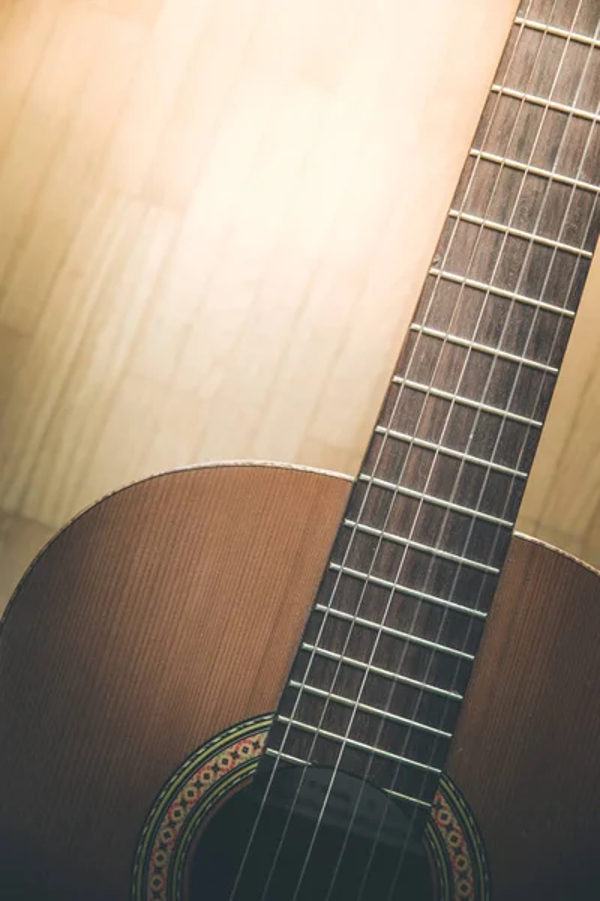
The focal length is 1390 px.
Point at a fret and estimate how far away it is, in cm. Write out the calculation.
Position in the image: (357, 744)
Endpoints: (276, 717), (440, 772)
Size in the image = √((440 − 276)² + (772 − 717)²) = 173 px
Actual size ≈ 6.1 cm
Distance = focal length × actual size ÷ size in the image = 1390 × 6.1 ÷ 173 = 49.0 cm
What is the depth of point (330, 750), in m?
0.492
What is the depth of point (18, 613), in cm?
49.5
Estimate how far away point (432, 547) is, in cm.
49.6
